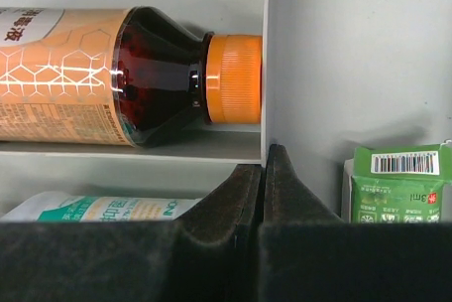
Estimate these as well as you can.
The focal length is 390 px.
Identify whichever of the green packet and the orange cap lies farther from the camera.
The green packet is farther.
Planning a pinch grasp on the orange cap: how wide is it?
Roughly 1.5 cm.
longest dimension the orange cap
2.6 cm.
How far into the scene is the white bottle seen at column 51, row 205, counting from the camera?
I'd estimate 13.4 cm.
